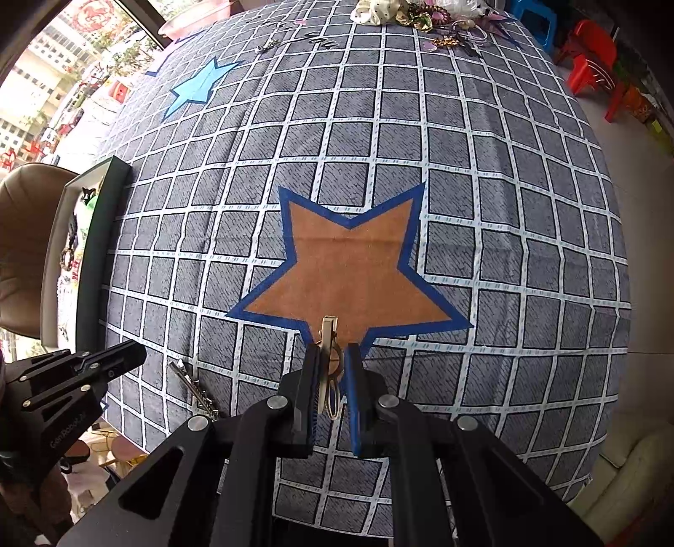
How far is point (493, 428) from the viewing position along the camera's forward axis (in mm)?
136

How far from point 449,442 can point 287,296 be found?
0.454 feet

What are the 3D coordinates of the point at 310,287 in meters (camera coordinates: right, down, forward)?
(-0.013, 0.000, 0.174)

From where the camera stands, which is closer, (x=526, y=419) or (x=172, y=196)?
(x=526, y=419)

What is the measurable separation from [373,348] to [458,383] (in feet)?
0.206

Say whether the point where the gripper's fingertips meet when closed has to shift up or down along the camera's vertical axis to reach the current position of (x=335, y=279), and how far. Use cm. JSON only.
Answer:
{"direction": "up", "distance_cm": 4.2}

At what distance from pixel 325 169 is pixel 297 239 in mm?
59

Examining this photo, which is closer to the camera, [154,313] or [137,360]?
[137,360]

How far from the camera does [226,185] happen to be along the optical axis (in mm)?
199

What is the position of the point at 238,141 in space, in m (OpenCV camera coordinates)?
(-0.086, -0.137, 0.204)

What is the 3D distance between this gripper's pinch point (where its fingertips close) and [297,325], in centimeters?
5.1

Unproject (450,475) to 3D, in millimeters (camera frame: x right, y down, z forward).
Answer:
(35, 55, 55)

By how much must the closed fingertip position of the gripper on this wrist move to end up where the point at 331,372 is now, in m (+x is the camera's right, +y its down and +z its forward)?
(0.000, 0.009, 0.004)

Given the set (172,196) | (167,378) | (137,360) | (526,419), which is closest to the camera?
(526,419)

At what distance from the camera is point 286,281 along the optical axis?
7.03 inches

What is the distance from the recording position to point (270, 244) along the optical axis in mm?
184

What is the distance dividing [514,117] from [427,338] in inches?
8.82

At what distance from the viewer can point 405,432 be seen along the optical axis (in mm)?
65

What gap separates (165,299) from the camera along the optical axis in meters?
0.199

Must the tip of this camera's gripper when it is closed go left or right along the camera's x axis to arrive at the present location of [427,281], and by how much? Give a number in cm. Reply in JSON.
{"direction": "right", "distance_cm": 6.2}

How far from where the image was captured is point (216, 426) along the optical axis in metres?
0.070

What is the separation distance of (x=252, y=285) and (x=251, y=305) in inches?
0.57

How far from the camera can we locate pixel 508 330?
0.143 m

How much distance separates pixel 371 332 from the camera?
0.533 feet

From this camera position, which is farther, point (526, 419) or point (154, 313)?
point (154, 313)

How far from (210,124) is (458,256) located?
271 mm

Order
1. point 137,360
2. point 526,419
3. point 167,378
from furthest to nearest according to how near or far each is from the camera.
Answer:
point 167,378, point 137,360, point 526,419
